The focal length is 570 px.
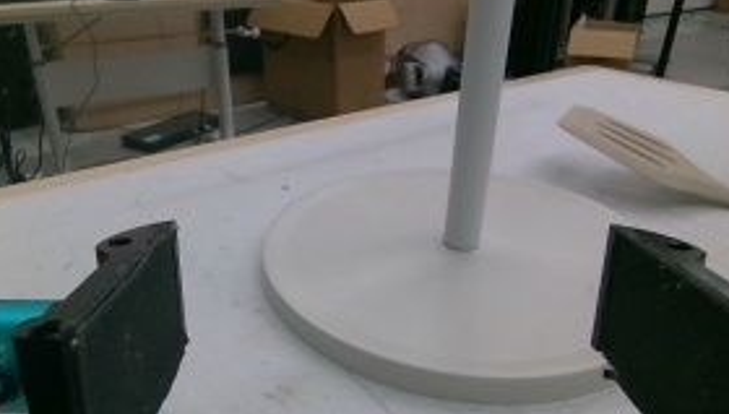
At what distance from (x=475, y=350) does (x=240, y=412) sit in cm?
9.5

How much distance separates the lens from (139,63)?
1891 mm

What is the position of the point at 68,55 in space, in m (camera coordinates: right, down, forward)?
(-1.127, -0.576, 2.110)

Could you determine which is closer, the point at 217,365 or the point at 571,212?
the point at 217,365

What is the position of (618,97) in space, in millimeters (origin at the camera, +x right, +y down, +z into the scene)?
(268, -116, 618)

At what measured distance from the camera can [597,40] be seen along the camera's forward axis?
2.691 meters

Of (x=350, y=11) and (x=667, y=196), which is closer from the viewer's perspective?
(x=667, y=196)

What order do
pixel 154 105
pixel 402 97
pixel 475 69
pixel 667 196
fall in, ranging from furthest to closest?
pixel 402 97 > pixel 154 105 > pixel 667 196 > pixel 475 69

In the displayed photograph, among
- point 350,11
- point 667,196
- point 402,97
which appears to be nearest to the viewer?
point 667,196

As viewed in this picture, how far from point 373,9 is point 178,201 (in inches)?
81.65

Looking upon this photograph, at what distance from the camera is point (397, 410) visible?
0.700 ft

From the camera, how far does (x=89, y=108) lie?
236.1 centimetres

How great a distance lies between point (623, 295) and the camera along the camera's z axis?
101 millimetres

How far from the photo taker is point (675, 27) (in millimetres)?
1656

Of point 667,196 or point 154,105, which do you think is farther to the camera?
point 154,105

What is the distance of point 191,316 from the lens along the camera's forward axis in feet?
0.857

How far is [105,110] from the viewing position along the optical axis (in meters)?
2.394

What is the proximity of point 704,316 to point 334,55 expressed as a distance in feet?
7.612

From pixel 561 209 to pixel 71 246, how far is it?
0.950 ft

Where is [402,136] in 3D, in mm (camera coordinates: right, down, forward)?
(32, -60, 493)

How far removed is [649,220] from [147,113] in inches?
95.55

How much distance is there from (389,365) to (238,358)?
65mm

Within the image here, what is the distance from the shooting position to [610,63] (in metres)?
2.702
